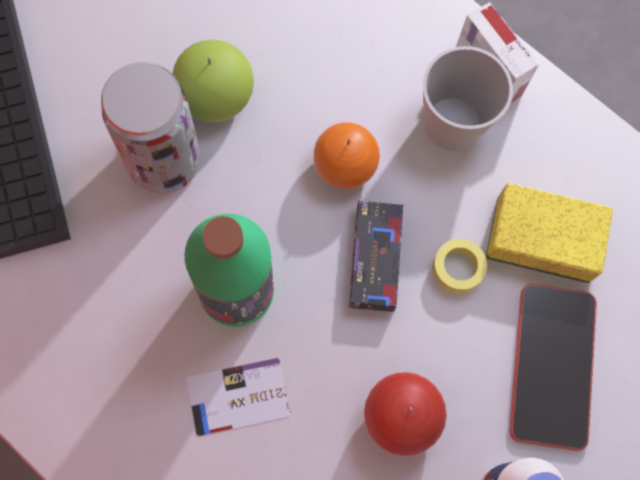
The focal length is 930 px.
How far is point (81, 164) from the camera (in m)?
0.892
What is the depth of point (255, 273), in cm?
72.9
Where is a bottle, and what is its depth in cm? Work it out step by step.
Position in the image: (231, 269)
Edges: (188, 273), (271, 267)
Span in pixels = √((271 - 188)² + (273 - 267)²) = 83 px
Physical span ≈ 6.6 cm
Depth = focal length × physical span / span in pixels = 930 × 6.6 / 83 = 74.0 cm
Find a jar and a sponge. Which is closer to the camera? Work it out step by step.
Jar: at (151, 126), depth ≈ 75.2 cm
Sponge: at (549, 233), depth ≈ 84.6 cm
Comparison: 75.2 < 84.6
Closer to the camera: jar
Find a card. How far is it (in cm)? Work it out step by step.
Position in the image: (238, 396)
Edges: (191, 406), (284, 387)
Span in pixels = √((284 - 191)² + (406 - 387)²) = 95 px
Physical span ≈ 8.5 cm
Depth = focal length × physical span / span in pixels = 930 × 8.5 / 95 = 83.2 cm
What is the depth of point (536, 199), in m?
0.855
